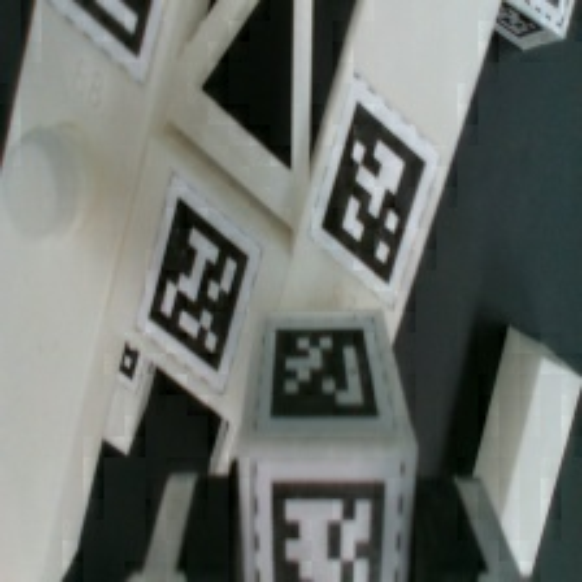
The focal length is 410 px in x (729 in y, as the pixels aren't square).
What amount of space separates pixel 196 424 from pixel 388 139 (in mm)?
150

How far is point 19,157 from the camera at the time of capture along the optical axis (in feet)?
0.308

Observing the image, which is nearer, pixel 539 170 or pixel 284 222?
pixel 284 222

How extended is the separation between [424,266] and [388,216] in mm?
109

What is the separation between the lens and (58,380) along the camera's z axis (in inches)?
4.38

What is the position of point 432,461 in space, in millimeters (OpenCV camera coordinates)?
(74, 53, 222)

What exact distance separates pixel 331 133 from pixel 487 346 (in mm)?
147

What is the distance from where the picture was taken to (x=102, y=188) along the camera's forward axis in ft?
0.348

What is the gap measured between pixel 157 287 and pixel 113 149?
0.022 m

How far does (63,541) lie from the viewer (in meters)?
0.124

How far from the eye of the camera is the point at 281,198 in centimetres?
11.4

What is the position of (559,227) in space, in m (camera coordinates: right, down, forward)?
(0.133, -0.017, 0.207)

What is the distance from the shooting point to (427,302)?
211 millimetres

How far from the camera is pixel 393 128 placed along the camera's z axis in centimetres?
10.6

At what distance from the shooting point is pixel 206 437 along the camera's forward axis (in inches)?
8.64

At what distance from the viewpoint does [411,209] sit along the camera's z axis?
0.354 ft

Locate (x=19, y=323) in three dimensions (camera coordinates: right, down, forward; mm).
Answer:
(-73, 6, 109)

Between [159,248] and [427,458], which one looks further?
[427,458]

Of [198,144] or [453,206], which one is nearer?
[198,144]

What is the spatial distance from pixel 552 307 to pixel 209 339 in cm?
18.6

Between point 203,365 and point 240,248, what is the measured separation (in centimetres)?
2.1
